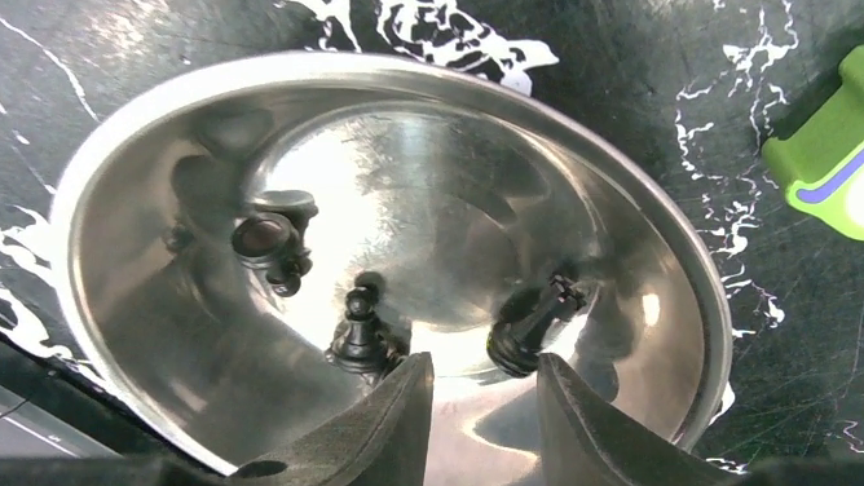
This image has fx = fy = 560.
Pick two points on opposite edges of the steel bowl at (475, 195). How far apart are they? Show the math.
Real size ≈ 12.9 cm
Edges: (56, 195), (726, 376)
Apparent size = √((726 - 56)² + (376 - 195)²) = 694 px
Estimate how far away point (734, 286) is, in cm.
14.7
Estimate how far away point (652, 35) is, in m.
0.11
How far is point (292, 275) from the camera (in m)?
0.15
